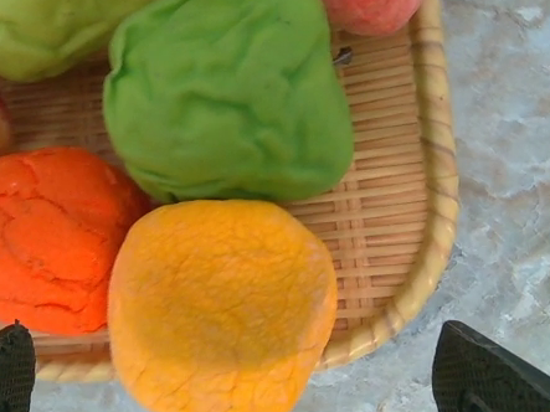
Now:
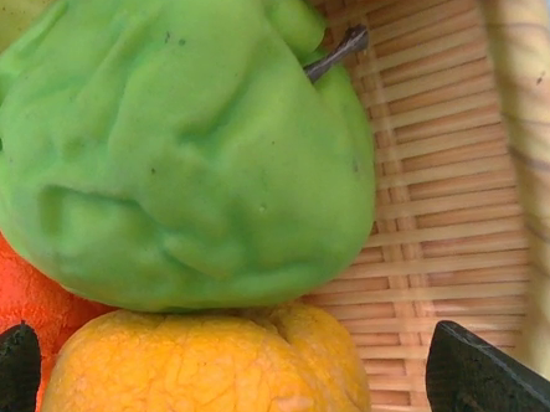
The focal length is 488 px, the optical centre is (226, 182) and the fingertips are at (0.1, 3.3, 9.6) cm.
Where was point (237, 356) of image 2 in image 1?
[281, 215]
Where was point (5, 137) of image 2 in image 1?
[150, 61]
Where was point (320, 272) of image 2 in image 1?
[329, 177]
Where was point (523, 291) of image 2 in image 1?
[421, 227]
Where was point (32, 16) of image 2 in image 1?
out of view
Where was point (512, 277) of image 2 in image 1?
[416, 219]
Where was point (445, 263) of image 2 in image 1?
[374, 212]
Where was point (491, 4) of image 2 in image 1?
[417, 52]
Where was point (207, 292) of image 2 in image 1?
[270, 173]
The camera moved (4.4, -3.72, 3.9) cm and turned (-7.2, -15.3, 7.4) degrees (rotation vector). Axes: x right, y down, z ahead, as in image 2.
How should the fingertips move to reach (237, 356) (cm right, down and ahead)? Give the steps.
Match in image 1: (281, 215)
Lens distortion: small
Corrected for the turn = (281, 215) rotated by (7.2, 15.3, -7.4) degrees = (420, 137)
Disparity in y = 137 - 356 = -219 px
Pixels from centre = 137 - 182 = -45 px
Depth = (focal length * move down - pixels from centre * move ahead) / disparity = (488 * (-3.72) - (-45) * 3.9) / (-219) = (-1815.36 - (-175.5)) / (-219) = -1639.86 / (-219) = 7.5 cm
Right of the camera = (x - centre x) * depth / focal length = (237 - 226) * 7.5 / 488 = 0.2 cm
Down from the camera = (y - centre y) * depth / focal length = (356 - 182) * 7.5 / 488 = 2.7 cm
From the fingertips = (right, down, depth) - fingertips = (0.2, 2.7, 7.5) - (0.1, 3.3, 9.6) = (0.1, -0.6, -2.1) cm
Would the fingertips close on that exact spot? maybe
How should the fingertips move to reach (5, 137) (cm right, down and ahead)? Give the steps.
Match in image 1: (150, 61)
Lens distortion: small
Corrected for the turn = (150, 61) rotated by (7.2, 15.3, -7.4) degrees = (261, -2)
Disparity in x = 261 - 5 = 256 px
Pixels from centre = 261 - 226 = 35 px
Depth = (focal length * move right - pixels from centre * move ahead) / disparity = (488 * 4.4 - 35 * 3.9) / 256 = (2147.2 - 136.5) / 256 = 2010.7 / 256 = 7.9 cm
Right of the camera = (x - centre x) * depth / focal length = (5 - 226) * 7.9 / 488 = -3.6 cm
Down from the camera = (y - centre y) * depth / focal length = (137 - 182) * 7.9 / 488 = -0.7 cm
From the fingertips = (right, down, depth) - fingertips = (-3.6, -0.7, 7.9) - (0.1, 3.3, 9.6) = (-3.7, -4.0, -1.7) cm
Would the fingertips close on that exact spot? no
